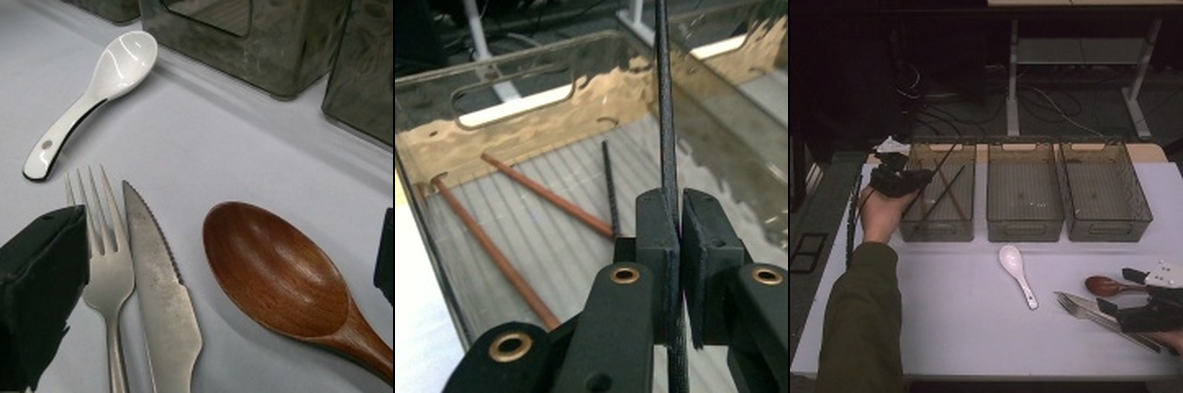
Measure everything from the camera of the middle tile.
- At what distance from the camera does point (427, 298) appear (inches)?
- Somewhere near 8.4 inches.
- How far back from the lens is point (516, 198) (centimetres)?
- It's 25.5 centimetres away.
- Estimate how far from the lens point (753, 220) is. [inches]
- Around 7.7 inches.
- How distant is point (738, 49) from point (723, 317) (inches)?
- They're about 12.5 inches apart.
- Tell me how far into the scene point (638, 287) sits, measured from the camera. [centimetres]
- Point (638, 287) sits about 6.7 centimetres away.
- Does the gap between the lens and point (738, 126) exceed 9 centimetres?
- Yep.
